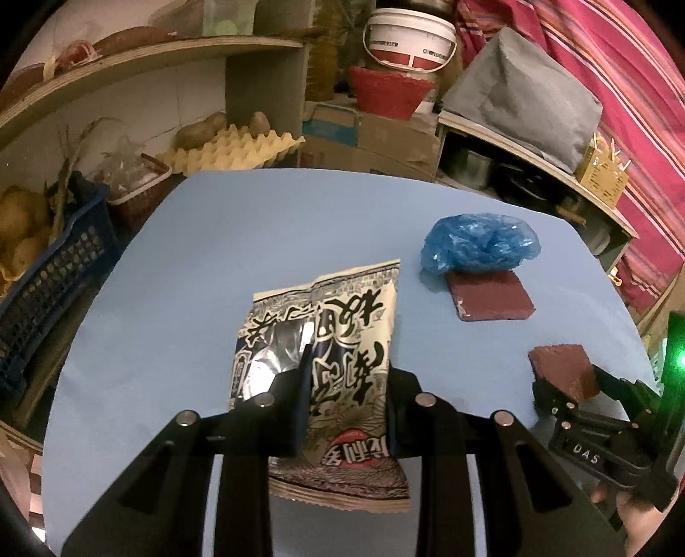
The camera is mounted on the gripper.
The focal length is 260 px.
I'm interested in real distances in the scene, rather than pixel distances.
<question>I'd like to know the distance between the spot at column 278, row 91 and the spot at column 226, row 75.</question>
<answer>Estimated: 203 mm.</answer>
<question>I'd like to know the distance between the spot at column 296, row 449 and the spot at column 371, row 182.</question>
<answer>Estimated: 330 mm.</answer>
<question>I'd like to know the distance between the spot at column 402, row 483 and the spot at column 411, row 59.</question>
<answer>Estimated: 929 mm.</answer>
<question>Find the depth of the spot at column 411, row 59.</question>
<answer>Approximately 578 mm.</answer>
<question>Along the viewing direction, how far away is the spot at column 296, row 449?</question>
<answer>I'd estimate 60 mm.</answer>
